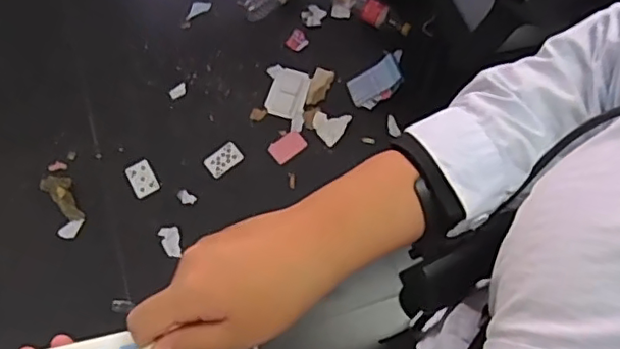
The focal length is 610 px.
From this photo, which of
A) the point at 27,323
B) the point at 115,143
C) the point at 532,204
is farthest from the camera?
the point at 115,143

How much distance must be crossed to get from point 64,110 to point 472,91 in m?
1.308

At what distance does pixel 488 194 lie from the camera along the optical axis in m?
0.333

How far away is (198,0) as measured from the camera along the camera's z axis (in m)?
1.573

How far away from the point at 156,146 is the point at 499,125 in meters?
1.199

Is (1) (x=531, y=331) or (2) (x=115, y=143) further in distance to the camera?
(2) (x=115, y=143)

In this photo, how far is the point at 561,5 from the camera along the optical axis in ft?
3.044

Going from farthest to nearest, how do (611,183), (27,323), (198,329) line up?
1. (27,323)
2. (198,329)
3. (611,183)

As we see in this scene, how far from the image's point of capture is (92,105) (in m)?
1.481

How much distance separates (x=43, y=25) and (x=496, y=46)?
111.2 centimetres

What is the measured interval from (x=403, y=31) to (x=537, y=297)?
1299 mm

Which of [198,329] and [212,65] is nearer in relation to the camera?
[198,329]

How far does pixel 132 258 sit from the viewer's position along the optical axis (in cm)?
134.7

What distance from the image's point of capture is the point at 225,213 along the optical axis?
4.525 feet

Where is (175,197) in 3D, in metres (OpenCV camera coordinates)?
(-0.308, 0.053, 1.399)

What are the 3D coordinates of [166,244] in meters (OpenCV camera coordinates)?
(-0.319, 0.156, 1.359)

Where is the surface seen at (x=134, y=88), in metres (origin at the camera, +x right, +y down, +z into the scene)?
(-0.435, -0.213, 1.510)

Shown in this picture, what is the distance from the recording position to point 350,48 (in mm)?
1505

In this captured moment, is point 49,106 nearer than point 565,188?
No

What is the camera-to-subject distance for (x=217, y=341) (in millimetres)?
335

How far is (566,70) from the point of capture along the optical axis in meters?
0.351

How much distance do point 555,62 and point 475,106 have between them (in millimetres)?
52

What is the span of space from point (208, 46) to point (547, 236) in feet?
4.462
